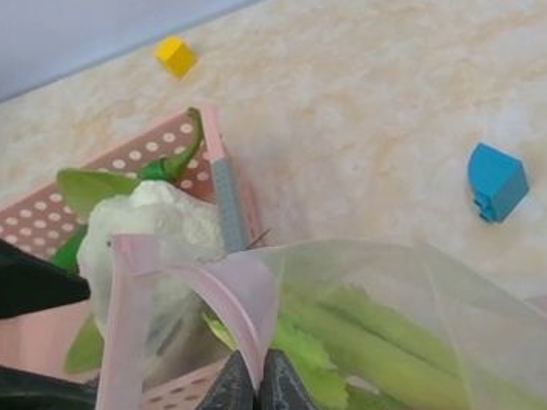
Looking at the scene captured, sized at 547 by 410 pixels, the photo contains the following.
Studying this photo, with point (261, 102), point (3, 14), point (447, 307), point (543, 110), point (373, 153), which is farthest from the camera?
point (3, 14)

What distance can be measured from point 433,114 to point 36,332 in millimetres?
362

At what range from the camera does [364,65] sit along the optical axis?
0.546 metres

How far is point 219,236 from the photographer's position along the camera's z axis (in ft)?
1.446

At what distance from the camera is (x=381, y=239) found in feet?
1.463

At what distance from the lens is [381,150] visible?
491 mm

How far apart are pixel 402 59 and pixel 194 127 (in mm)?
172

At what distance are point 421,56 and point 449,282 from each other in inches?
7.97

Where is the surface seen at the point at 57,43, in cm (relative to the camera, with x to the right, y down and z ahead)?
(-23.8, -17.6, 75.8)

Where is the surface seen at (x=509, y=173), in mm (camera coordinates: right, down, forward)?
(139, -18, 396)

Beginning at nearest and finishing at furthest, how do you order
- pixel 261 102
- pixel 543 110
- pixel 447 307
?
1. pixel 447 307
2. pixel 543 110
3. pixel 261 102

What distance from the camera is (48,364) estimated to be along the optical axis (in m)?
0.522

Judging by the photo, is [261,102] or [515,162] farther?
[261,102]

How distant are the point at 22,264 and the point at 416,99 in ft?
0.988

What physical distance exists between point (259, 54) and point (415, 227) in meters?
0.251

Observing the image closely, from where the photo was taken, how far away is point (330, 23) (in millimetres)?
591

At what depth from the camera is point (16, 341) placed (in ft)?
1.817

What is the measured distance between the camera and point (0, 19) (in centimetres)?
73.2

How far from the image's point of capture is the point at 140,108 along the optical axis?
0.653 m

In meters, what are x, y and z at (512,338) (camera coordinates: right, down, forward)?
(0.134, 0.075, 0.366)

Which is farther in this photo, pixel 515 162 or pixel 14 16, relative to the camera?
pixel 14 16

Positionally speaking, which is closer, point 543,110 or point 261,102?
point 543,110

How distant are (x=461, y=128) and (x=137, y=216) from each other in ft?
0.753
